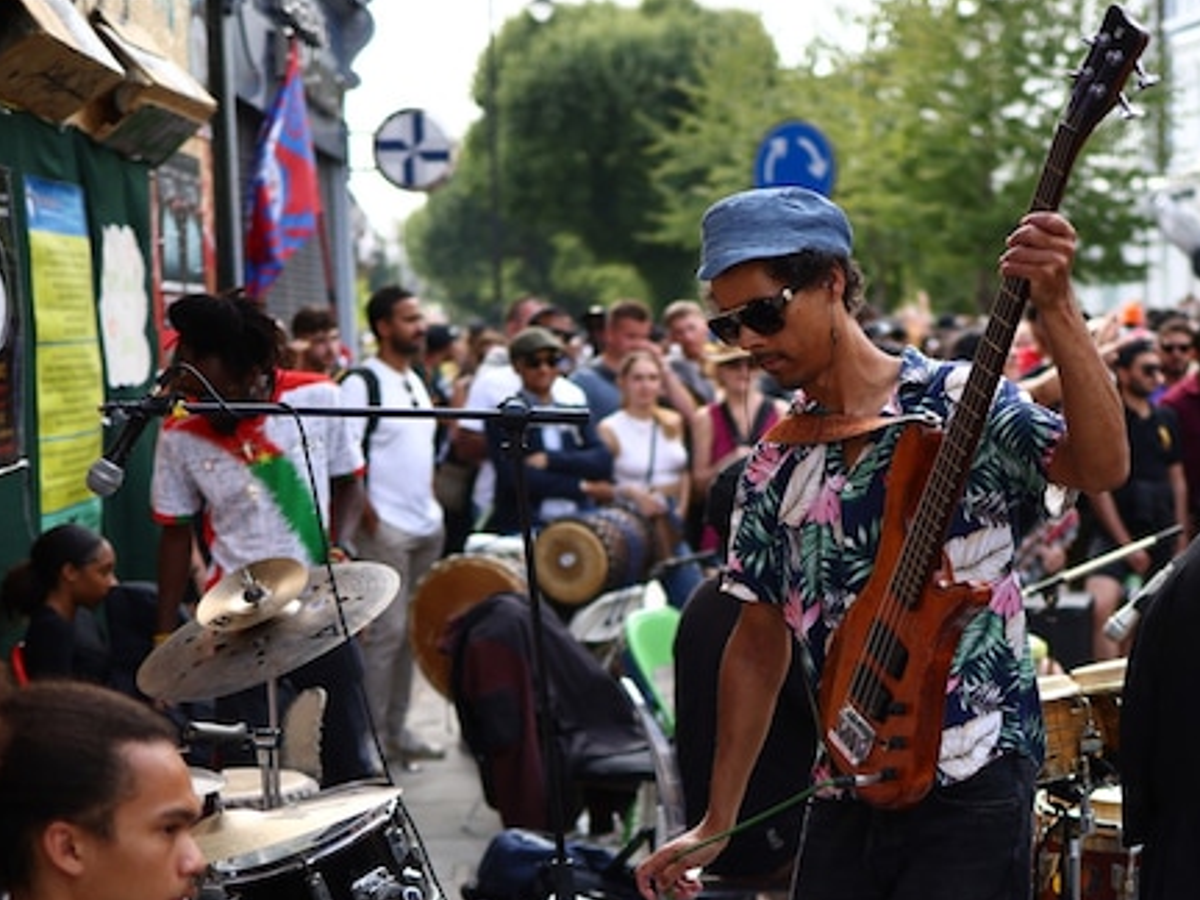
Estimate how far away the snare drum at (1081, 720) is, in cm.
588.7
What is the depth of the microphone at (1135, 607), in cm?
583.2
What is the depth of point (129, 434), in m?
5.512
